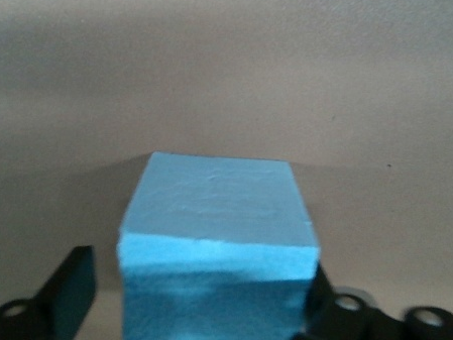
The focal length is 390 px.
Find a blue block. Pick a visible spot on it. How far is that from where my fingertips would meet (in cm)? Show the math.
Where the fingertips would meet: pixel (193, 257), depth ≈ 16.4 cm
Blue block: pixel (220, 252), depth ≈ 11.5 cm
Ahead = object depth − fingertip depth = 11.5 − 16.4 = -4.9 cm
Right of the fingertips ≈ 1.1 cm
Down from the fingertips ≈ -1.9 cm
Straight-line distance = √(ahead² + right² + down²) = √((-4.9)² + 1.1² + (-1.9)²) = 5.4 cm
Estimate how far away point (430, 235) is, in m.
0.183
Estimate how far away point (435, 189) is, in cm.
17.6
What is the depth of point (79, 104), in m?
0.163
